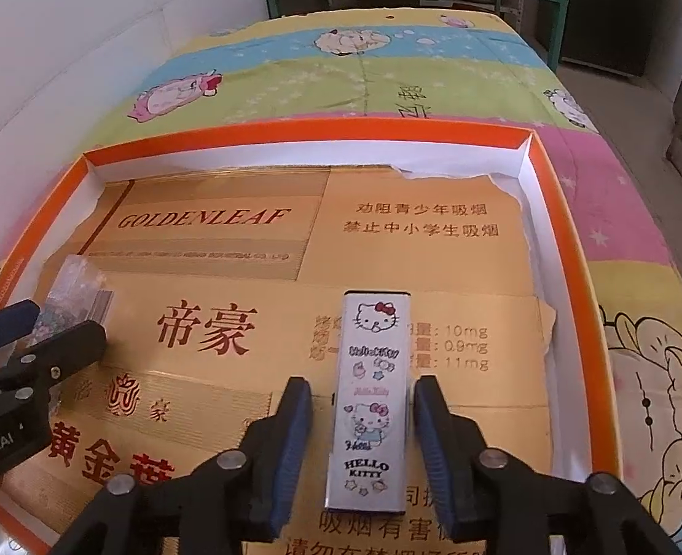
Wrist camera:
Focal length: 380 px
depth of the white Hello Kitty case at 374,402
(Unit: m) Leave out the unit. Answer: 0.116
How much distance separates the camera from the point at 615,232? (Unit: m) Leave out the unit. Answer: 0.166
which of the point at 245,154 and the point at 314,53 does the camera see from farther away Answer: point at 314,53
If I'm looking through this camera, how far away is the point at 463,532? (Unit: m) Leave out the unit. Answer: 0.059
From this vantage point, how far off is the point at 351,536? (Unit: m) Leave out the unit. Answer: 0.102
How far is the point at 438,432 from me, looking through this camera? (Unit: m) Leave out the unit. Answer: 0.086
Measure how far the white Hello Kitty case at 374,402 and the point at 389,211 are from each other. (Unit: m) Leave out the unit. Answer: 0.100
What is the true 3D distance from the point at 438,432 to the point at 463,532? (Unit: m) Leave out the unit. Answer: 0.030
